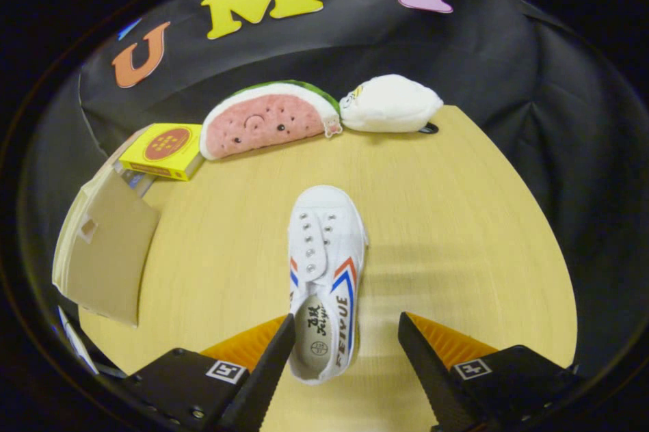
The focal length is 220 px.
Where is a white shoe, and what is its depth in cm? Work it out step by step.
Location: (323, 279)
Endpoints: (290, 285), (358, 285)
Size in the image = 358 - 290 = 68 px
Physical size ≈ 5.7 cm
Depth = focal length × physical size / size in the image = 220 × 5.7 / 68 = 18.4 cm
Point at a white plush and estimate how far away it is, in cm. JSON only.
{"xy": [390, 102], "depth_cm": 31.7}
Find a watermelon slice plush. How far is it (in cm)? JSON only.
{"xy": [266, 118], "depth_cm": 33.4}
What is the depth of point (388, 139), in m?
0.396
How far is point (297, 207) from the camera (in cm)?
23.0
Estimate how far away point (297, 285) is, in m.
0.169
